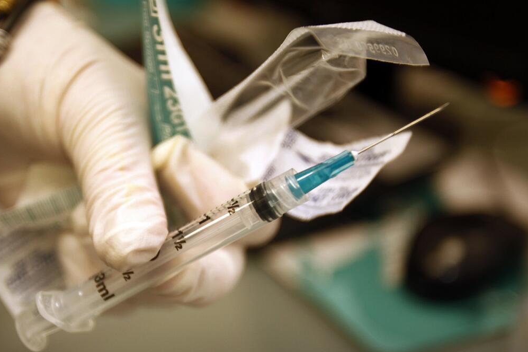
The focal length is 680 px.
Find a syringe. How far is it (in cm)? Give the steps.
Pixel: (180, 249)
Edge pixels: (21, 335), (444, 106)
Span in the image = √((444 - 21)² + (335 - 106)²) = 481 px
Physical span ≈ 12.2 cm
Depth = focal length · physical span / span in the image = 680 · 12.2 / 481 = 17.2 cm
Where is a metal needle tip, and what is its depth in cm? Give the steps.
Pixel: (405, 127)
Edge pixels: (356, 154), (449, 103)
Span in the image = √((449 - 356)² + (154 - 103)²) = 106 px
Physical span ≈ 2.4 cm
Depth = focal length · physical span / span in the image = 680 · 2.4 / 106 = 15.4 cm
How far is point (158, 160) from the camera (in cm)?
19.3
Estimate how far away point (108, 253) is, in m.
0.165
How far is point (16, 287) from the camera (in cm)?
21.0
